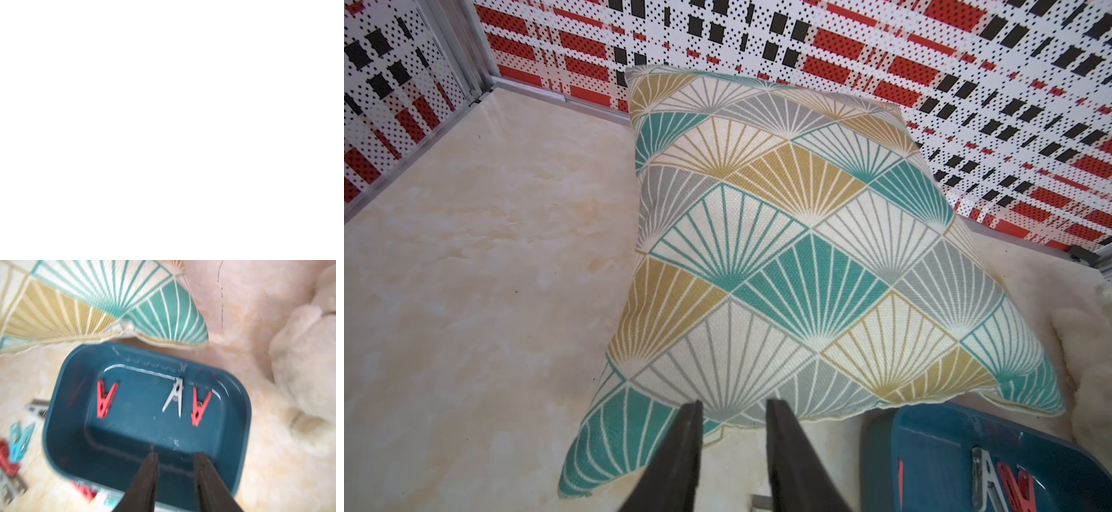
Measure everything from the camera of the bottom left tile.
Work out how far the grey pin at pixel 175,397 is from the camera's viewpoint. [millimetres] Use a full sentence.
From the lens, the grey pin at pixel 175,397 is about 231 millimetres away.

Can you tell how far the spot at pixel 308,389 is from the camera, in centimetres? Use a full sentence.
From the lens, the spot at pixel 308,389 is about 14.3 centimetres away.

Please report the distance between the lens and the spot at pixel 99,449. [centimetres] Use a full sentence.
Looking through the camera, the spot at pixel 99,449 is about 23.4 centimetres away.

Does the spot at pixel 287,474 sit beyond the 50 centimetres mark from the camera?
No.

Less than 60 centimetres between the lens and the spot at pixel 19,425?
Yes.

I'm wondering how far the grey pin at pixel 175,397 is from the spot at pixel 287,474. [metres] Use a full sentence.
The vector from the spot at pixel 287,474 to the grey pin at pixel 175,397 has a length of 0.210 metres.

